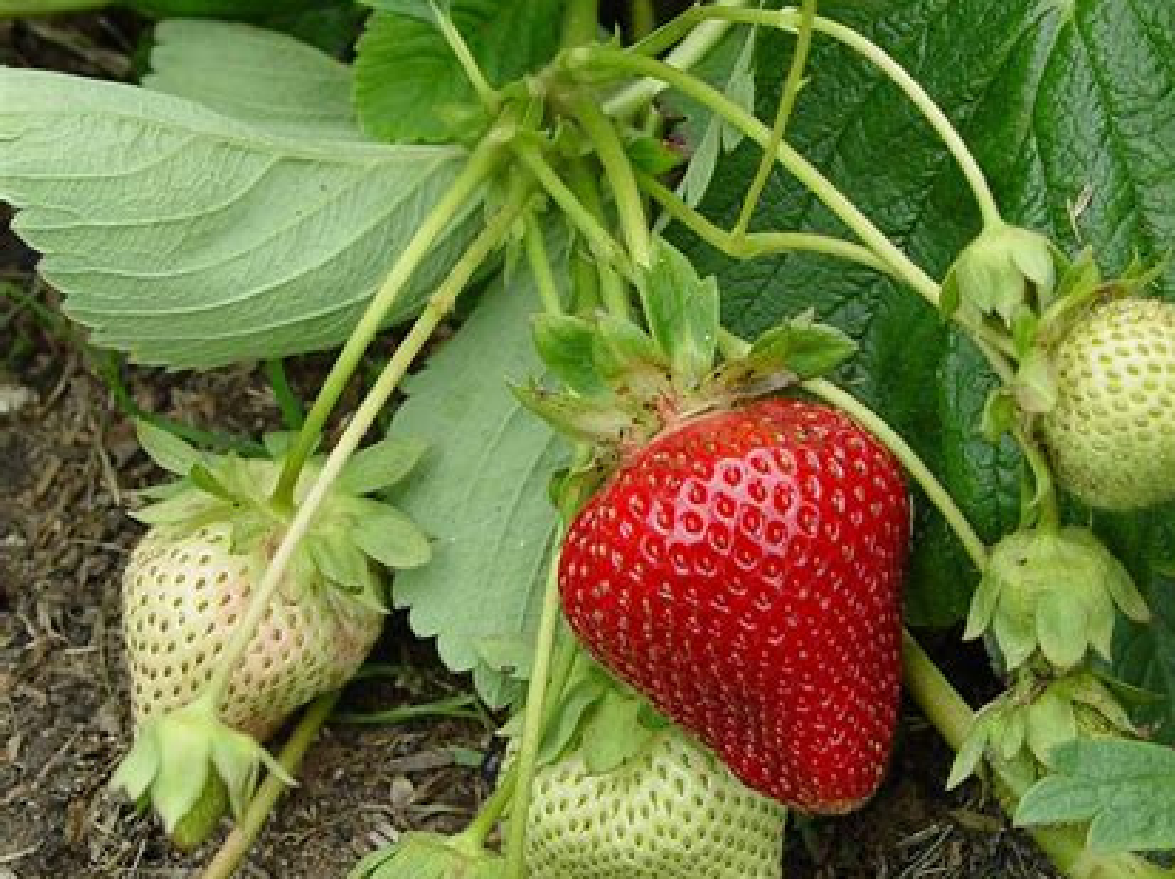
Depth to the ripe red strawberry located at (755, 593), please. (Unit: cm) about 36.5 centimeters
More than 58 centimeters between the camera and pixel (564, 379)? no
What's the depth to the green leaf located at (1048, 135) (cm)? about 39.8 centimeters
